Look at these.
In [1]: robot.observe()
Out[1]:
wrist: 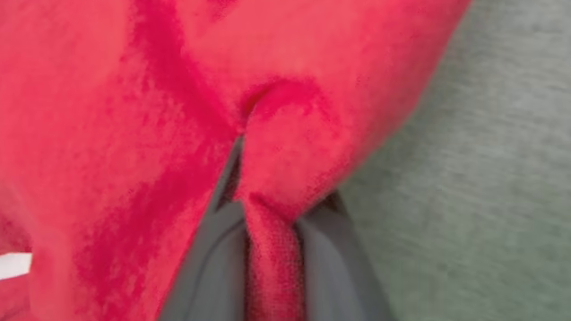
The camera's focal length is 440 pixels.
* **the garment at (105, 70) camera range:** 4.7 in
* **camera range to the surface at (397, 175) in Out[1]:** 5.0 in
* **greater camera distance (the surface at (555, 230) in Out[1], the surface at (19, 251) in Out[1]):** the surface at (19, 251) in Out[1]
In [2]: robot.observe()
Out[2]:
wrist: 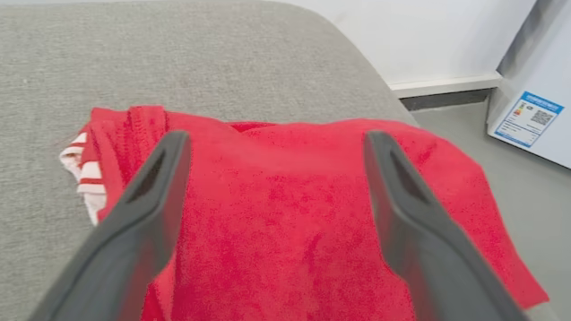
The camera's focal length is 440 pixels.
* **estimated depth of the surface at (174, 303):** 6.1 in
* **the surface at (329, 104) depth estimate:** 12.5 in
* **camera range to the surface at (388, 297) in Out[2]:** 7.8 in
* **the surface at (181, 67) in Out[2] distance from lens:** 12.3 in
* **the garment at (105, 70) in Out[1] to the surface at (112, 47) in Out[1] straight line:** 0.3 in
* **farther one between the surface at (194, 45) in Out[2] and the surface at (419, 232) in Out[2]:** the surface at (194, 45) in Out[2]
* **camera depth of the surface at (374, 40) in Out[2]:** 27.1 in
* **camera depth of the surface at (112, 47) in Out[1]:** 4.8 in
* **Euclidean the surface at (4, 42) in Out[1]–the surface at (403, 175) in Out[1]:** 5.2 in
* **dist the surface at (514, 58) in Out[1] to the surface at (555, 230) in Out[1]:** 1.8 in
